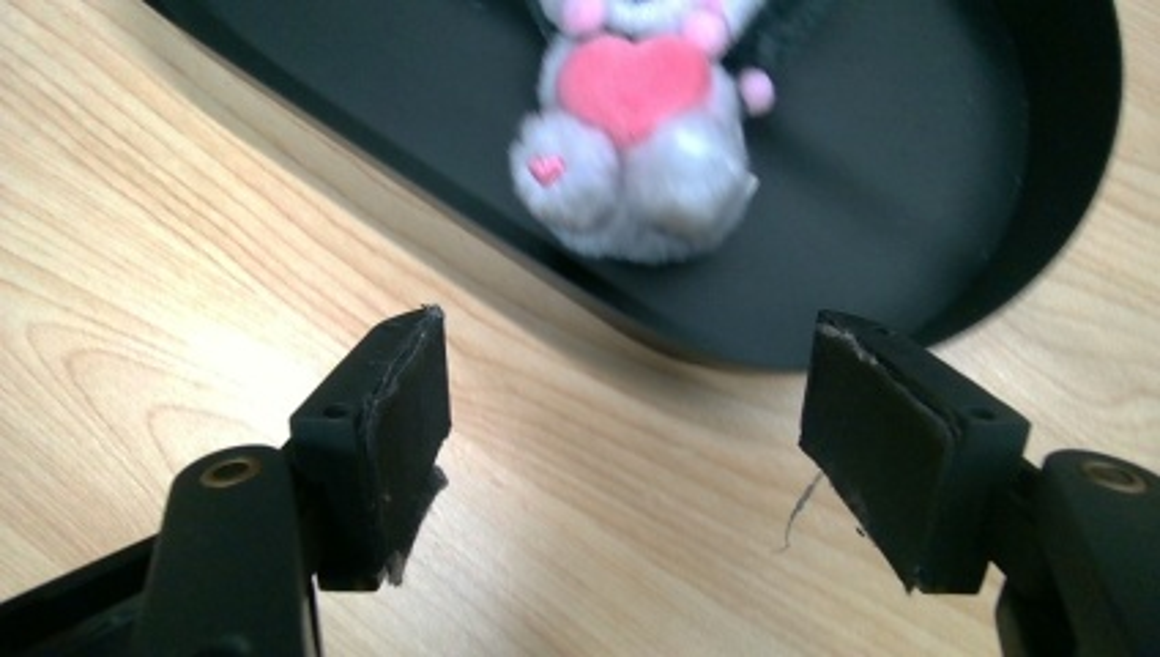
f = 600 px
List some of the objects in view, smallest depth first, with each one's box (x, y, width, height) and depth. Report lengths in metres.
- gray plush toy: [509, 0, 265, 263], 0.121 m
- black tray: [148, 0, 974, 370], 0.169 m

